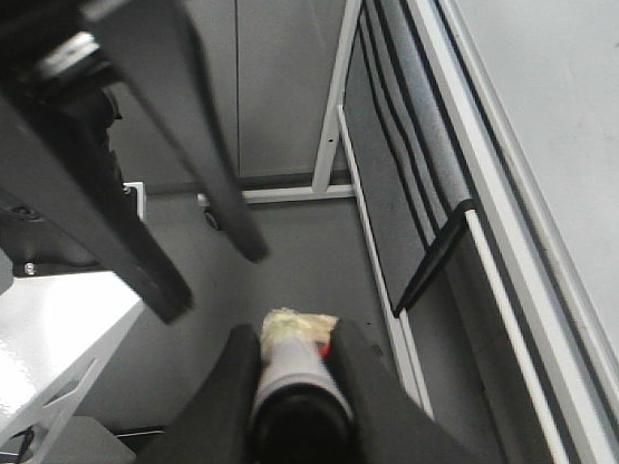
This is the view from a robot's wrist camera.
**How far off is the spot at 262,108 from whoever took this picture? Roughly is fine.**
1053 millimetres.

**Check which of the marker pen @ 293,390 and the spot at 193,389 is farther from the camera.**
The spot at 193,389.

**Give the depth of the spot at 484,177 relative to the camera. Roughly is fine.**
473 millimetres.

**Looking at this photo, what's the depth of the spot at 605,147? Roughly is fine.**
336 millimetres.

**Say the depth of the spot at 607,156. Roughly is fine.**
334 millimetres.

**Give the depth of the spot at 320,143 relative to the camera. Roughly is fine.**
1165 millimetres.

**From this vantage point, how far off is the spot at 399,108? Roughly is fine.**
668 millimetres.

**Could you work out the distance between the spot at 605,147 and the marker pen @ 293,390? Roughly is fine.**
322 millimetres.

